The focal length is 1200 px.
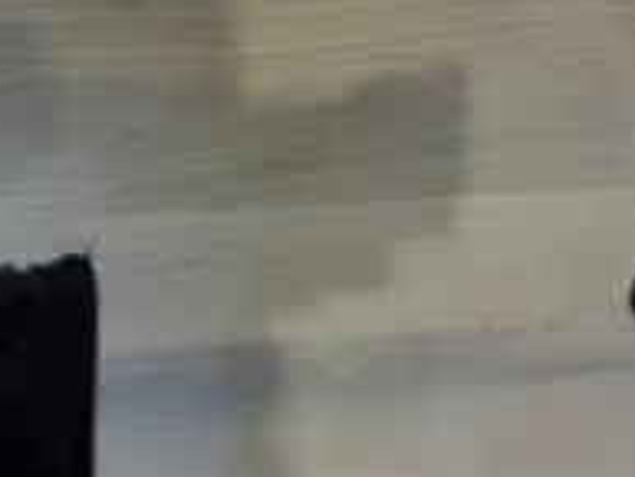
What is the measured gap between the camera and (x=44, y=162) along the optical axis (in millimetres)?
361

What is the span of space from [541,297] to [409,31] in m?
0.102

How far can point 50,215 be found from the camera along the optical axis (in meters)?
0.366

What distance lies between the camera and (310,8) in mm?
373

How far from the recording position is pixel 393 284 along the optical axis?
1.326 feet

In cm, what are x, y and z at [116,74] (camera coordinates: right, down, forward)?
(-6.1, -5.0, 36.1)

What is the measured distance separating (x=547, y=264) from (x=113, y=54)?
6.36 inches

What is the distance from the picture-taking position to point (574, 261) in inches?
16.54

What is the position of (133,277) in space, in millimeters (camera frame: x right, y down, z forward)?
(-59, 13, 379)

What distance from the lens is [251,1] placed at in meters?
0.367

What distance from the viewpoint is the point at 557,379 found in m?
0.430

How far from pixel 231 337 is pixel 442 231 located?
77 millimetres

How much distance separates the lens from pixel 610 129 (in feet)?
1.349

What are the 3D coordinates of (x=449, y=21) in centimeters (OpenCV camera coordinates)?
(4.0, -6.8, 38.6)

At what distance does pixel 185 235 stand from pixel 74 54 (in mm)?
68

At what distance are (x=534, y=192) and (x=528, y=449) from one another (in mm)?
91

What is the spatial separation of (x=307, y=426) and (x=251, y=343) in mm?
36

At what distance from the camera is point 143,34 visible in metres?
0.360
